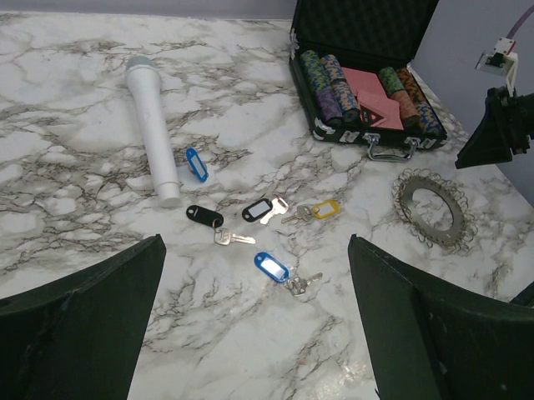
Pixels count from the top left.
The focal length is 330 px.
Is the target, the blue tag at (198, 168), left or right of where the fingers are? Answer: Left.
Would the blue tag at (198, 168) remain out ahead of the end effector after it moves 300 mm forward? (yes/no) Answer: No.
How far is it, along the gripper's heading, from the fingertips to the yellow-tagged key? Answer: About 223 mm.
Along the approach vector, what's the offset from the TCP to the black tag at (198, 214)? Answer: About 173 mm.
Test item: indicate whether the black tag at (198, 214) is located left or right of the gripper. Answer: Left.
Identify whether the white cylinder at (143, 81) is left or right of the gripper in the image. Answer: Left.
